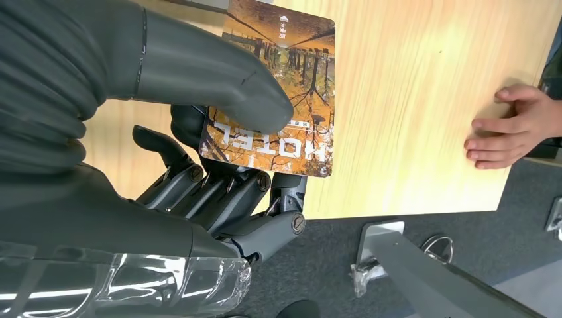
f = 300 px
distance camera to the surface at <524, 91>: 15.1 in
